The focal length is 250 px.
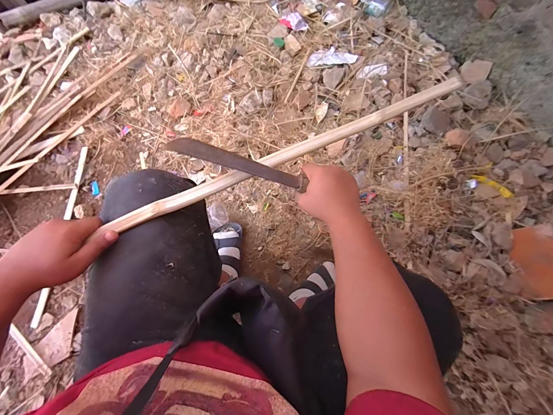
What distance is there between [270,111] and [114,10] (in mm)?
762

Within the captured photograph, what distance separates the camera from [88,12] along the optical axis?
3.160 feet

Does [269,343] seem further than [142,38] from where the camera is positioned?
No

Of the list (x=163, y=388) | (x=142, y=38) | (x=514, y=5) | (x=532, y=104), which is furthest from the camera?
(x=142, y=38)

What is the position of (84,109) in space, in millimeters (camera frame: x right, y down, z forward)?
(-685, -348, 894)

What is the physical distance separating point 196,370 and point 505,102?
4.150 feet

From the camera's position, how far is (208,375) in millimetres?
288

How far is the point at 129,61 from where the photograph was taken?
94.0 cm

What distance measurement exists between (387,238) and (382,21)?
0.881 m

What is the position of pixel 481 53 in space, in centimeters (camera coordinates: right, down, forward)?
(74.6, -56.0, 91.5)

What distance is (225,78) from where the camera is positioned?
93.1 cm

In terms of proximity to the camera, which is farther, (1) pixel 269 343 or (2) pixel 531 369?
(2) pixel 531 369

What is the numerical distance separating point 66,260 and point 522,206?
3.751ft

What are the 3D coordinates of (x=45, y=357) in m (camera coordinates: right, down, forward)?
(-0.620, 0.402, 0.675)

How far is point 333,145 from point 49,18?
1.150 metres

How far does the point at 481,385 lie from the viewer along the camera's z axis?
694 mm

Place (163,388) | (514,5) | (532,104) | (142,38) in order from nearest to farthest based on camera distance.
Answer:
(163,388)
(514,5)
(532,104)
(142,38)

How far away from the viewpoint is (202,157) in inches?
14.98

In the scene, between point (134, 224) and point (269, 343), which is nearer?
point (269, 343)

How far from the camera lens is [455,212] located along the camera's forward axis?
778mm

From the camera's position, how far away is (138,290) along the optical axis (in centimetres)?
37.7

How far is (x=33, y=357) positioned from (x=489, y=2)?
5.723 feet

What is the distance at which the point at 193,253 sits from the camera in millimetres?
426
